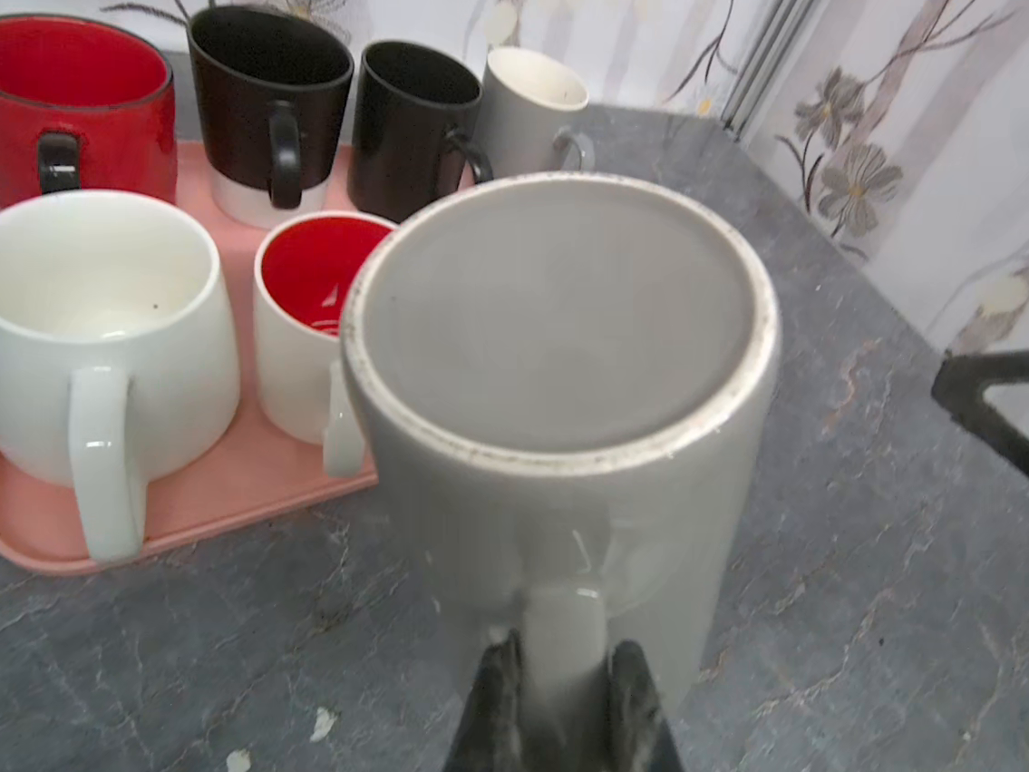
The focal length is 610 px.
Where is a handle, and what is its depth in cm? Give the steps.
Location: (101, 459)
Edge pixels: (91, 366), (121, 561)
Size in pixels = √((121 - 91)² + (561 - 366)²) = 197 px
Actual size ≈ 6.8 cm
Distance = focal length × actual size / size in pixels = 610 × 6.8 / 197 = 21.1 cm
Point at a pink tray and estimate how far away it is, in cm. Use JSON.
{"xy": [252, 478], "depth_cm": 28.7}
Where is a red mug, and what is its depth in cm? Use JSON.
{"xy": [65, 85], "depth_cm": 33.7}
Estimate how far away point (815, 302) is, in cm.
59.5
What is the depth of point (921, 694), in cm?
34.2
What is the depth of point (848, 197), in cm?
78.1
